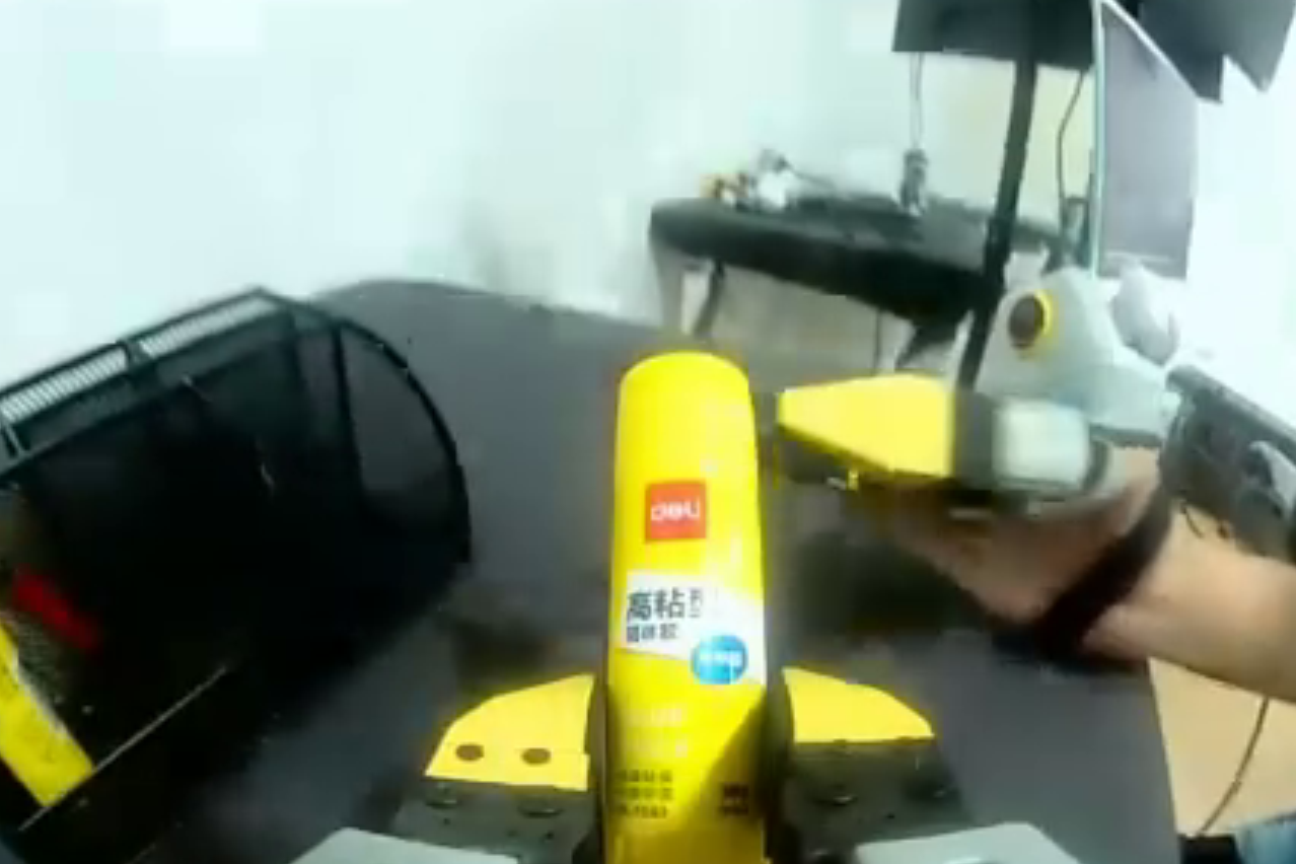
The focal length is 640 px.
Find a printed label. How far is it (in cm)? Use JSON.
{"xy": [686, 637], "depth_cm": 10.8}
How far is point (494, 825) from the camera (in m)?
0.063
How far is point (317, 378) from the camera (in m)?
0.251
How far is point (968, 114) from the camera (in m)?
1.998
